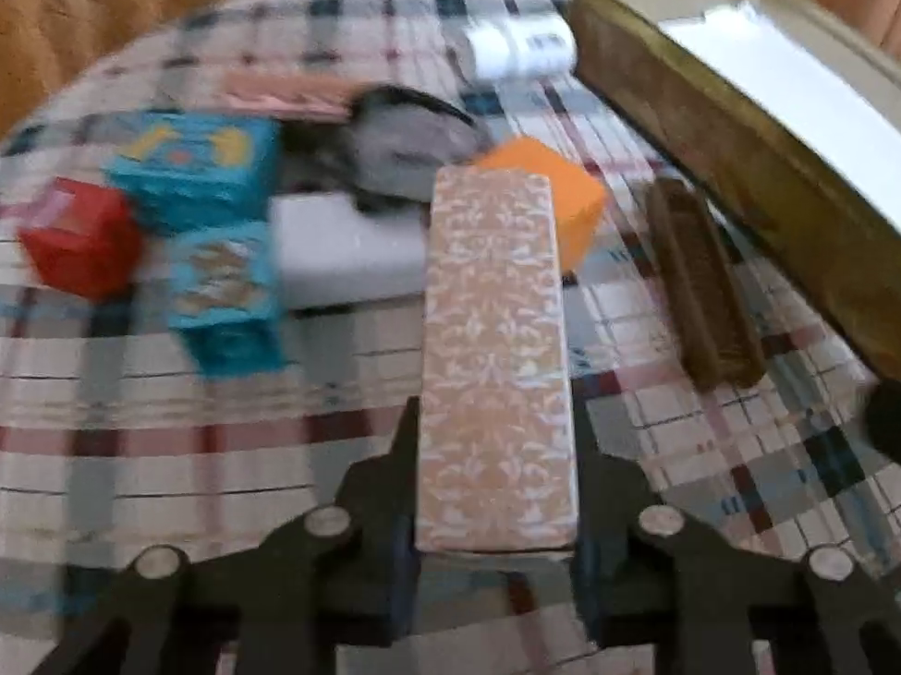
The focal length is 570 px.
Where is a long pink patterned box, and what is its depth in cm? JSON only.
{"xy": [497, 464], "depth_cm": 8.5}
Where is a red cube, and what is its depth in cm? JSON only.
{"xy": [81, 235], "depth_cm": 15.7}
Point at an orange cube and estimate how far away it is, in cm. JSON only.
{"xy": [579, 197], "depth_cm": 18.7}
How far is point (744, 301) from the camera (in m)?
0.199
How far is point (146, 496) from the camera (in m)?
0.135
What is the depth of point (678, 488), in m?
0.163
